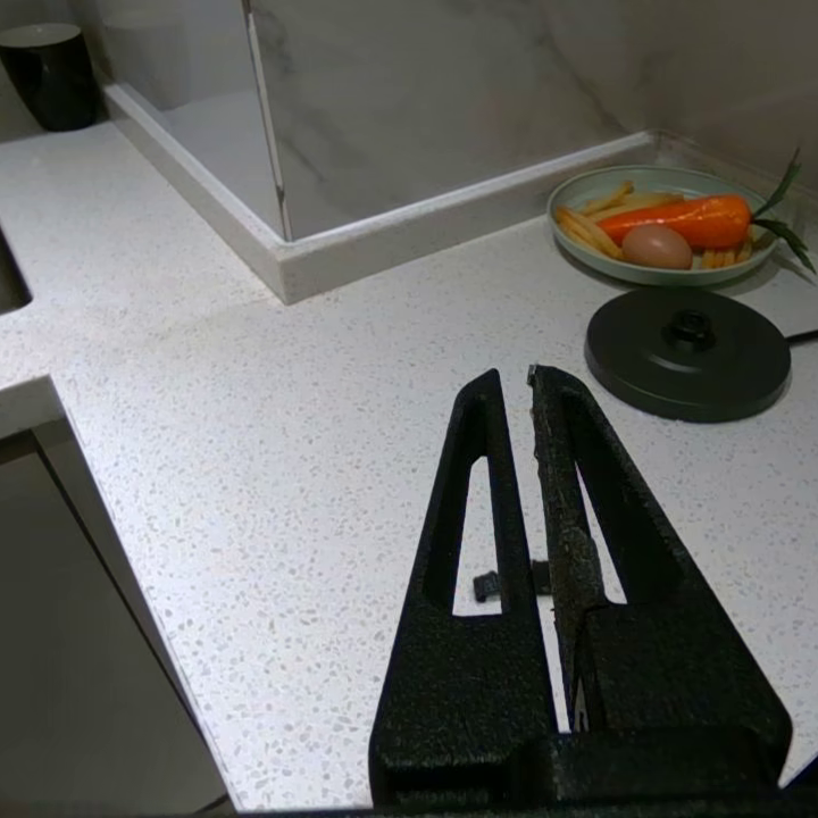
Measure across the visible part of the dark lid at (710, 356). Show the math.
Actual span ≈ 13.8 cm
Edges: (587, 347), (788, 362)
Apparent span = √((788 - 587)² + (362 - 347)²) = 202 px
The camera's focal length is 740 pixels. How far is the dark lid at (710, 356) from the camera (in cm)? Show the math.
Depth = focal length · actual span / apparent span = 740 · 13.8 / 202 = 50.6 cm
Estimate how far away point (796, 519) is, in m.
0.416
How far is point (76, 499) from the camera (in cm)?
61.7
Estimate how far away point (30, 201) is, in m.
0.729
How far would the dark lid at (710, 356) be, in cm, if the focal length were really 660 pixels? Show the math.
Depth = focal length · actual span / apparent span = 660 · 13.8 / 202 = 45.1 cm
